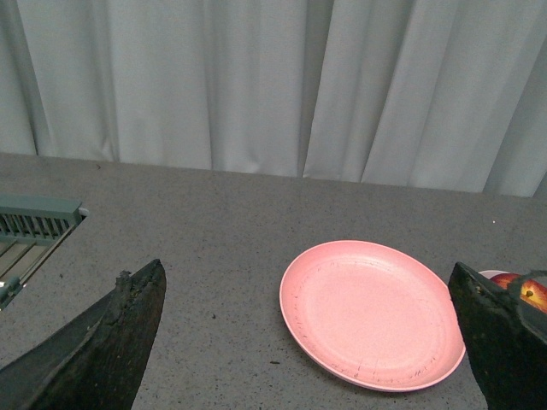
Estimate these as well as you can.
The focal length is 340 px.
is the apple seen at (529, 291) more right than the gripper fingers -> Yes.
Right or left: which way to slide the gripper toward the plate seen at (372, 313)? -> right
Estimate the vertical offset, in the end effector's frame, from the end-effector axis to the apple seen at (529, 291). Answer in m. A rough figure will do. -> down 0.21
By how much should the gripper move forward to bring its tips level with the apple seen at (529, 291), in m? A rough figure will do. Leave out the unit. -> 0.21
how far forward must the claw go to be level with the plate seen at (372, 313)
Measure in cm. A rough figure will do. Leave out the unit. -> 23
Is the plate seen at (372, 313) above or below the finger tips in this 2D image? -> Below.
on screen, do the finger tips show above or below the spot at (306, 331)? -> Above.
